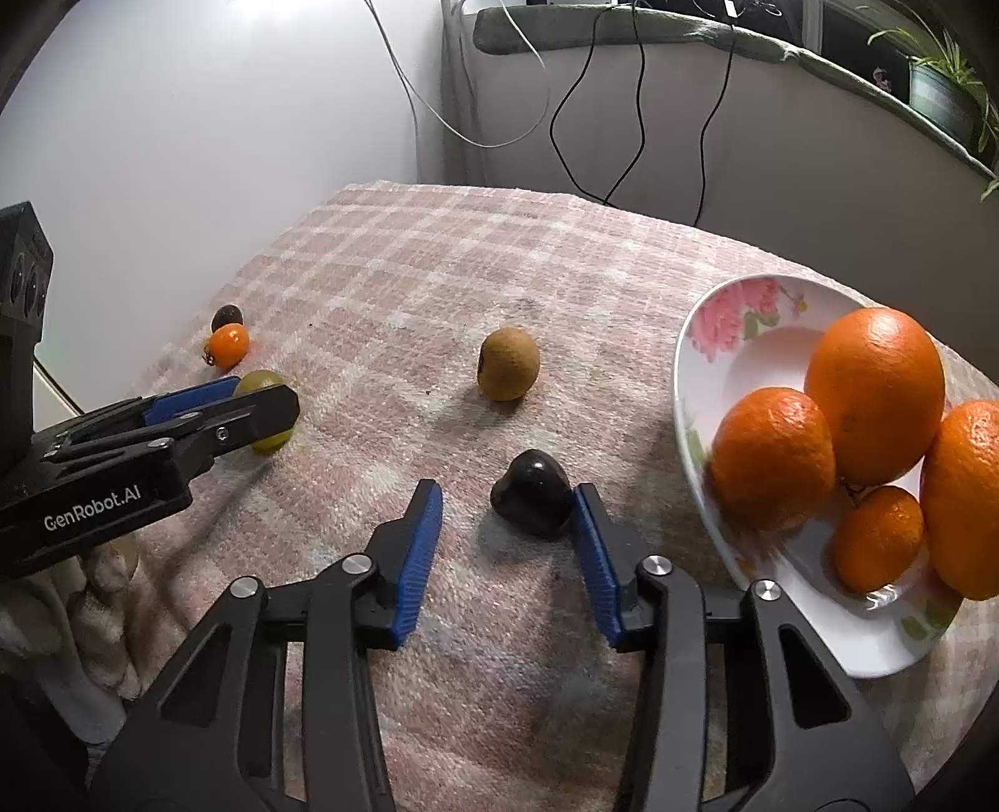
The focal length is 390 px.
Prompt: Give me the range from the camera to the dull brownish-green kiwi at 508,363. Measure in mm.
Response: Roughly 143 mm.

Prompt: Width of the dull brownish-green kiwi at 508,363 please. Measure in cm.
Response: Roughly 2.4 cm.

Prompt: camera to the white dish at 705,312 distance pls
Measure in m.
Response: Roughly 0.133 m.

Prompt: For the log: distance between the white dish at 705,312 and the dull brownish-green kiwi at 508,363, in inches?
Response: Roughly 3.2 in.

